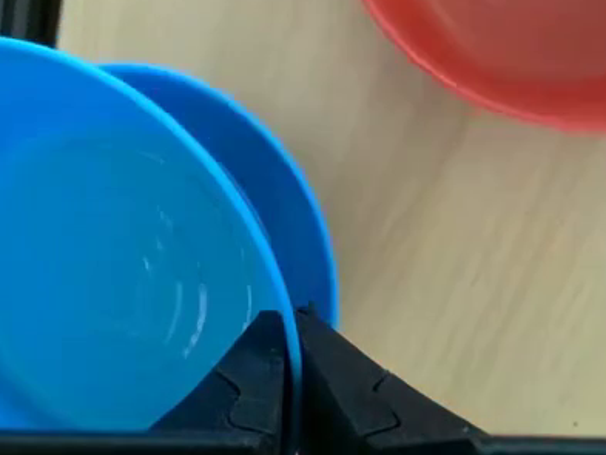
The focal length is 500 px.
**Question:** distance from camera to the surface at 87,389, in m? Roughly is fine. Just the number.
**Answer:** 0.13

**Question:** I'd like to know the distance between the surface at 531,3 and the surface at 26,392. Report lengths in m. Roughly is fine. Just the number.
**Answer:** 0.18

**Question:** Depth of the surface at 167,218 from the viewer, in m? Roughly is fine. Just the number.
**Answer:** 0.12

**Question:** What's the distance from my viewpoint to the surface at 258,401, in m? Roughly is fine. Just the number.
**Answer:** 0.06

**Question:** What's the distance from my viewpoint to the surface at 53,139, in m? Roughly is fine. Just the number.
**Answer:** 0.12

